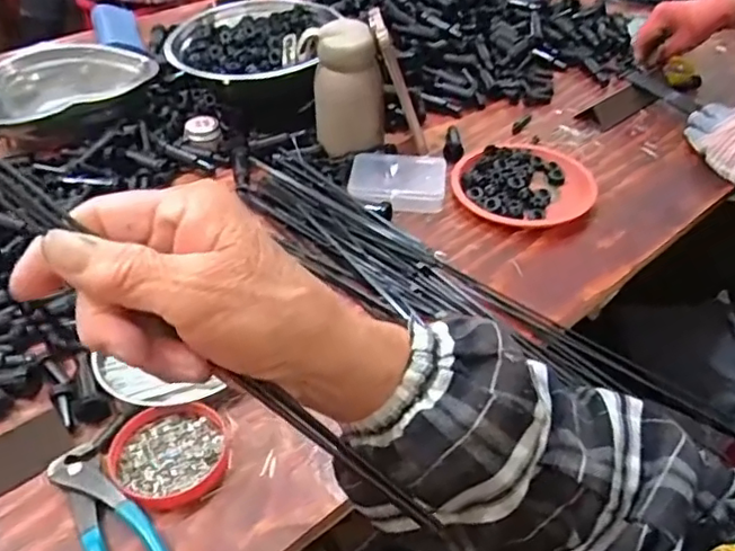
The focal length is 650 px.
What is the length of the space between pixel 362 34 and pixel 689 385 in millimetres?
603

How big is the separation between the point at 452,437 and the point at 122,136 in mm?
661

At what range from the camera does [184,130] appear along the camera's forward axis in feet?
2.638

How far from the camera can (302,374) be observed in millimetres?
258

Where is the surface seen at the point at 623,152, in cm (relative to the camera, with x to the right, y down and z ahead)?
(32.7, -15.6, 81.0)

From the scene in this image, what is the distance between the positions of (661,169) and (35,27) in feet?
7.330

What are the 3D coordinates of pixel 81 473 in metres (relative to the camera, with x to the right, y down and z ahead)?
(-0.198, 0.139, 0.458)

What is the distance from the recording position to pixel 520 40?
96.4 centimetres

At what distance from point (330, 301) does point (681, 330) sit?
0.714 m

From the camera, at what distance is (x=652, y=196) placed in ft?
2.363

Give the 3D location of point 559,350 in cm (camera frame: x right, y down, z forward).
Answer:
(16.8, 6.6, 55.1)

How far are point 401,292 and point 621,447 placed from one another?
0.325 m

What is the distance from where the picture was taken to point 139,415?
1.666 feet

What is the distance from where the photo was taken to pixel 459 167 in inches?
29.30

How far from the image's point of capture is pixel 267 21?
3.005 ft

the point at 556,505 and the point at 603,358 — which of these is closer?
the point at 556,505

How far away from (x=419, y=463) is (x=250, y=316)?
9.4 centimetres

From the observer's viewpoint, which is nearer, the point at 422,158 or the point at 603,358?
the point at 603,358

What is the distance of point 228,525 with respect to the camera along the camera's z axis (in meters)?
0.443

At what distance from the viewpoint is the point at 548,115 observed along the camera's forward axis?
2.932ft

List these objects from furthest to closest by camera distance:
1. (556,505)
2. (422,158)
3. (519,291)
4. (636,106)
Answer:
(636,106) → (422,158) → (519,291) → (556,505)

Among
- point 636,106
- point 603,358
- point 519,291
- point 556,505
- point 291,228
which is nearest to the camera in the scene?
point 556,505

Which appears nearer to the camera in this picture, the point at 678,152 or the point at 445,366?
the point at 445,366
